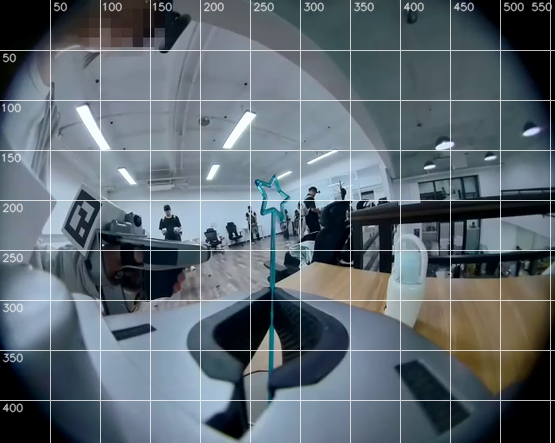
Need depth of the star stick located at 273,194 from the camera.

5.65 m.

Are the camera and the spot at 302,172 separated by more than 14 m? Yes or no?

No.

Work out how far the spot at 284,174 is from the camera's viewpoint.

5.65 m.

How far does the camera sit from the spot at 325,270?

0.59 m.

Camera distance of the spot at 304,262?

1.25 m.

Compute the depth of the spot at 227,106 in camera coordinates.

2.25 m.

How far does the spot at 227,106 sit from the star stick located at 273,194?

3.78 m.

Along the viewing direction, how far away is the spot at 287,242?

4.80 m.

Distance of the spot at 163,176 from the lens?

3.68 m.

